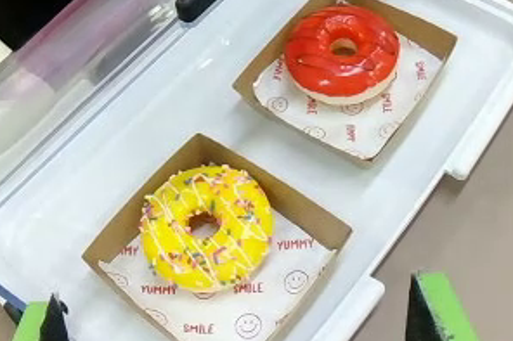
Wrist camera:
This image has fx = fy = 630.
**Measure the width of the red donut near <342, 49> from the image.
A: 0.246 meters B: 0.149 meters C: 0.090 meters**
C

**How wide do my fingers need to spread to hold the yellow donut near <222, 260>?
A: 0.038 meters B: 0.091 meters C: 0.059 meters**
B

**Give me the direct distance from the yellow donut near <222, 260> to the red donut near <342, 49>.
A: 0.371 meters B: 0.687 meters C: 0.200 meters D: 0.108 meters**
C

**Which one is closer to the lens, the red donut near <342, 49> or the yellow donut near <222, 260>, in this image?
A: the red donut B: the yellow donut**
B

